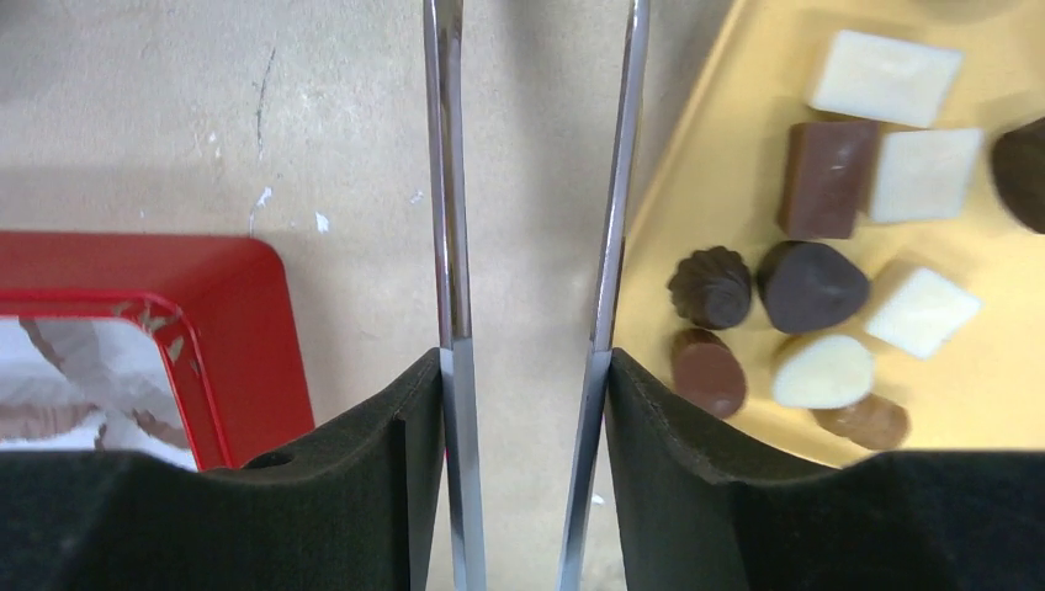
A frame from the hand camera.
> Is it false that the yellow tray at column 970, row 393 sits right of the photo's centre?
No
> Assuming x increases rightward, does the yellow tray at column 970, row 393 have a larger x-coordinate than the image's centre pixel?
Yes
> If the red box at column 194, row 286 were slid sideways to the nearer side edge of the photo, which edge would it reach, left or right?
Left
> When the red box at column 194, row 286 is dragged toward the photo's centre, which side of it trails, left or right?
Left
